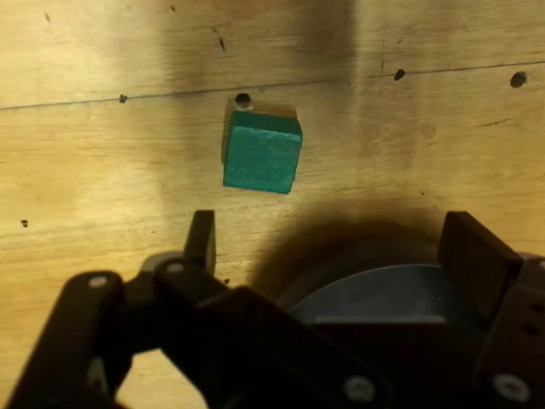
From the camera, how far is the bowl at <378, 292>, in cm? Answer in JSON.
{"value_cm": 28.1}

Is the surface at <200, 240> farther from the camera than the block at <263, 155>, or is it the other way around? Answer in JSON.
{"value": "block at <263, 155>"}

depth from camera for the surface at <539, 120>
Give it in cm. Answer in JSON.
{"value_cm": 25.0}

Where along the depth axis is the surface at <352, 35>, counting from the camera, in cm? Answer in JSON.
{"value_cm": 22.1}

Does the surface at <457, 111> sit beyond the 50 cm mark from the camera? Answer in JSON.
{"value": false}

How far away does the surface at <261, 83> sit from the point where this was shot, in cm? Answer in JSON.
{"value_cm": 23.1}

Can you tell me whether the surface at <451, 67> or the surface at <252, 253> is closer to the camera? Answer in JSON.
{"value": "surface at <451, 67>"}

